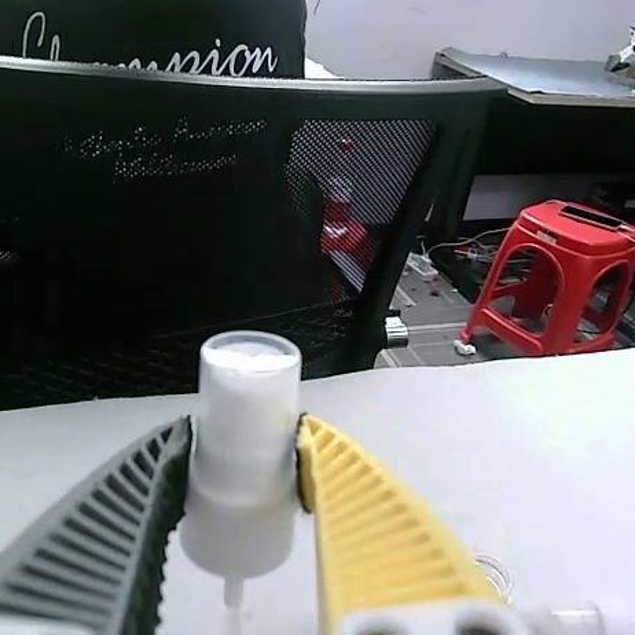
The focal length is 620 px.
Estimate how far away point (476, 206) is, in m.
2.324
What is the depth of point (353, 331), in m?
0.711
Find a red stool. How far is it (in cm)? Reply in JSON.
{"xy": [565, 272], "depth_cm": 164.9}
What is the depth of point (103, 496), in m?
0.098
